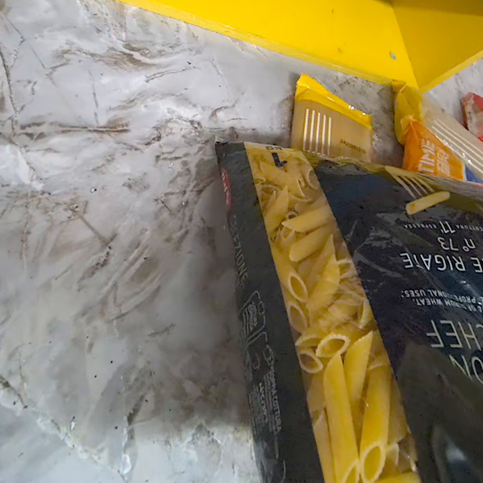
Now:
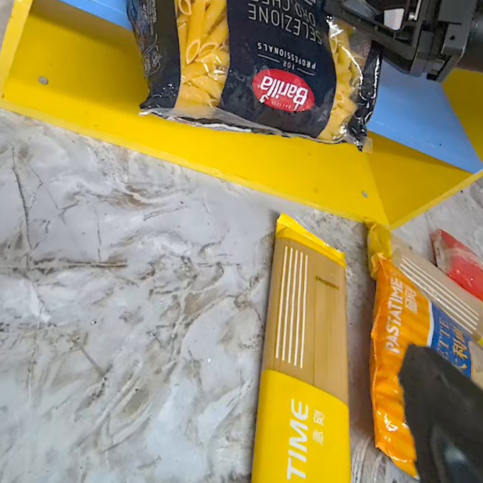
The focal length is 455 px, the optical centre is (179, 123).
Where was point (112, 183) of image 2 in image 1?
[107, 40]
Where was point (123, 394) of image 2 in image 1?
[131, 263]
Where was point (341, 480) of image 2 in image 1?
hidden
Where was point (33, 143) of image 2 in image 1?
out of view
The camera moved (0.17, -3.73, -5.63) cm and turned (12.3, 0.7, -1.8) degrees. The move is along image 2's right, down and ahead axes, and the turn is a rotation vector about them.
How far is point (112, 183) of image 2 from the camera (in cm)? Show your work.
In image 1: (107, 40)
Lens distortion: small, but non-square pixels can throw off triangulation
Depth ~ 43.0 cm
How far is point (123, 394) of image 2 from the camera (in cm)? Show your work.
In image 1: (131, 263)
Lens distortion: small, but non-square pixels can throw off triangulation
Depth ~ 33.0 cm
